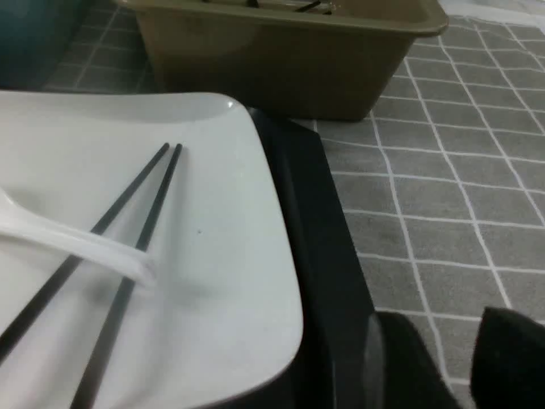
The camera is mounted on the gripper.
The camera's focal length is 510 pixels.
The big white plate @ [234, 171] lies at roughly 0.33 metres from the camera.
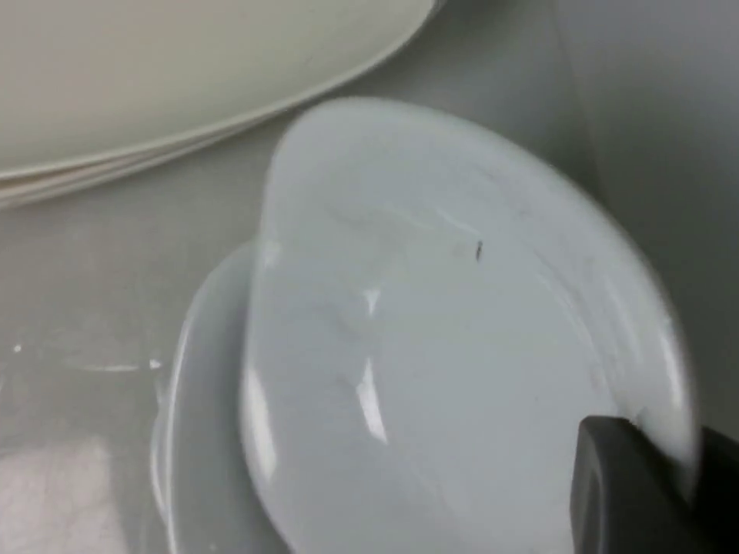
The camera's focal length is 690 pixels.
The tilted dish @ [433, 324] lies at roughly 0.17 metres from the camera.
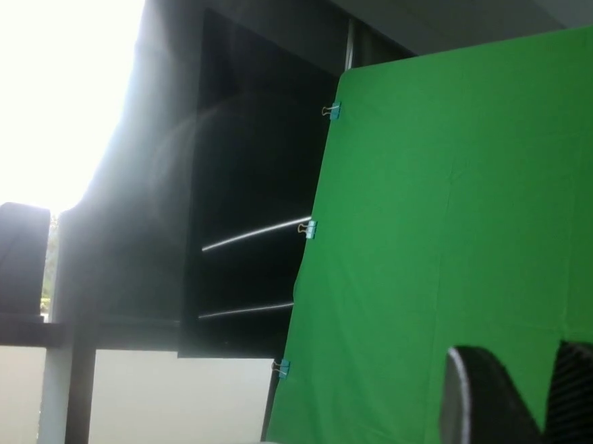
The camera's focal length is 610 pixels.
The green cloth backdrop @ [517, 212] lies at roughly 0.87 metres from the camera.
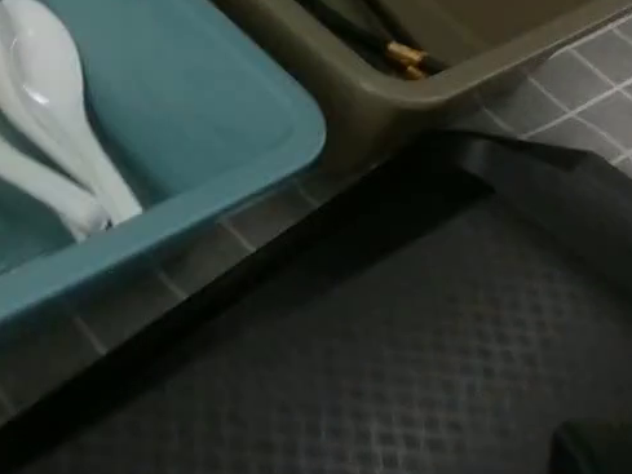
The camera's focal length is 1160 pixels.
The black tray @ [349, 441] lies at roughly 0.49 metres from the camera.
